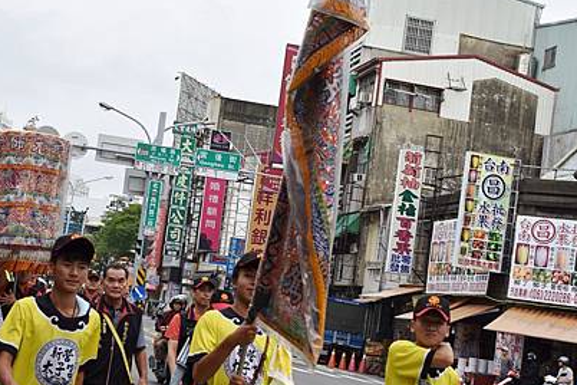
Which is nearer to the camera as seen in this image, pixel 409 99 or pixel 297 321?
pixel 297 321

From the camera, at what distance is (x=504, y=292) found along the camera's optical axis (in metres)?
37.7

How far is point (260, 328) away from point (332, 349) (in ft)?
136

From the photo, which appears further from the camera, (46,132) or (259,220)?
(259,220)

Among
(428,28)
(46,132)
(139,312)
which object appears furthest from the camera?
(428,28)

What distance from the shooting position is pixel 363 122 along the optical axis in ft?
178

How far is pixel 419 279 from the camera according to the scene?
45.6 m

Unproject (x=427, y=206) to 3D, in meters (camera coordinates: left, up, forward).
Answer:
(-4.83, -0.48, 45.04)

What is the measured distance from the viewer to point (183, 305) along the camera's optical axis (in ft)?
60.8

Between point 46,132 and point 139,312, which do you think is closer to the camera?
point 139,312

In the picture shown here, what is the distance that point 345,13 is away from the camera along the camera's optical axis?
17.9 ft

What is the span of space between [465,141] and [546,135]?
3.52 m

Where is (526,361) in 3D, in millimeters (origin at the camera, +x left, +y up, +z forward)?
(-6537, -4644, 35667)

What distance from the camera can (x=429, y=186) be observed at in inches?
1834

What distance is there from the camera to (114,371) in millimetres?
8581

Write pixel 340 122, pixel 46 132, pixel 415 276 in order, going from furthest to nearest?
pixel 415 276
pixel 46 132
pixel 340 122

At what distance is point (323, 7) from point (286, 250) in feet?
3.63

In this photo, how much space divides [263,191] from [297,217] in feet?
159

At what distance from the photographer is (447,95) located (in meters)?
53.5

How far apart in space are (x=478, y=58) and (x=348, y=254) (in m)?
9.76

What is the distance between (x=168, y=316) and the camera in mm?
21815

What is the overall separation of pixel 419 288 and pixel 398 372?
127ft

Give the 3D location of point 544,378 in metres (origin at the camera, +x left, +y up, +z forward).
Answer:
(-6.43, -4.67, 32.54)
